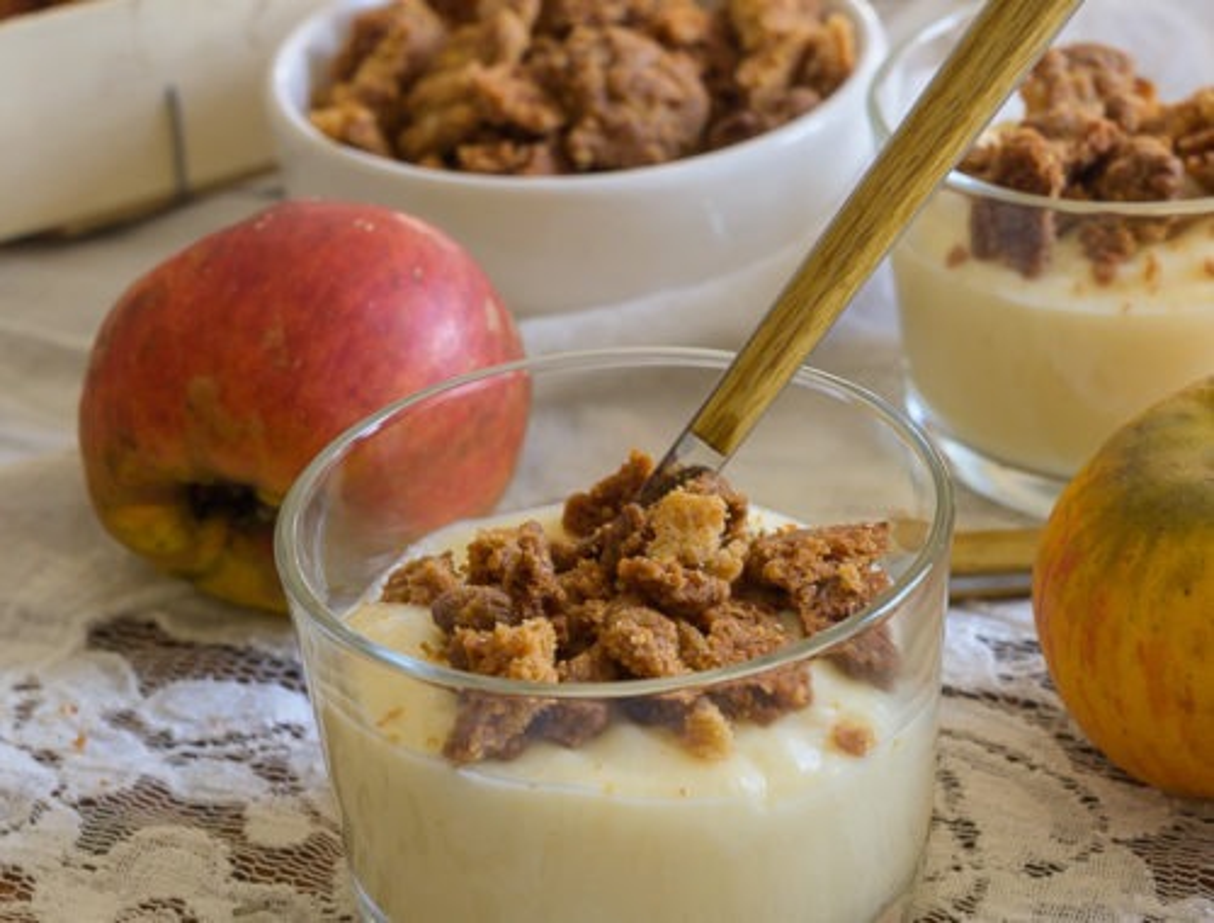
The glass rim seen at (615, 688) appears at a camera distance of 36 cm.
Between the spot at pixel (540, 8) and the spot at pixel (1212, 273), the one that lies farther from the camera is the spot at pixel (540, 8).
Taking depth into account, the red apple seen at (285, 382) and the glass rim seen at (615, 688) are 13 cm apart.
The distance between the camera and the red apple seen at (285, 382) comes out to 48 cm.
